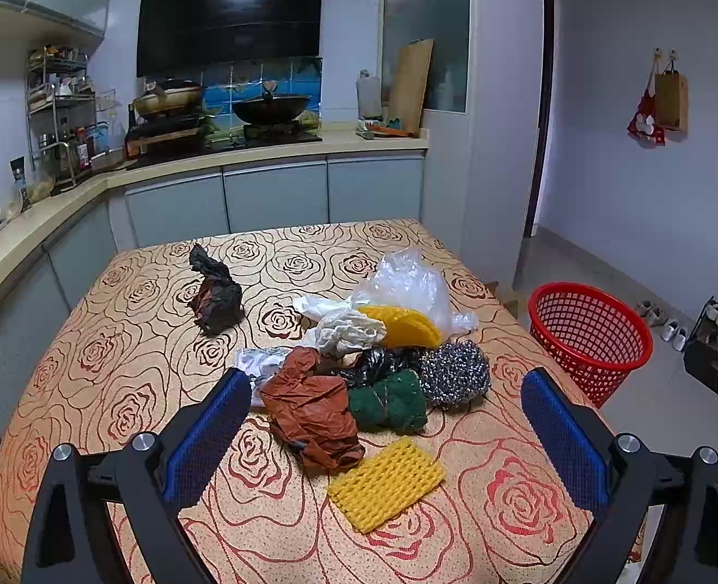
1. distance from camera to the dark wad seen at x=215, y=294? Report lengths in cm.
35.3 centimeters
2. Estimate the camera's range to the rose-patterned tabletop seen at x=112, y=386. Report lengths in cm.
28.7 centimeters
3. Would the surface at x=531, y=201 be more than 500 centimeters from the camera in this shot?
no
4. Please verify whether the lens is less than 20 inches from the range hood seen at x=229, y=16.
no
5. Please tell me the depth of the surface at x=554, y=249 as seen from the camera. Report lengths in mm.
2152 millimeters
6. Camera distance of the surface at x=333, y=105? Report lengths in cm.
147.7 centimeters
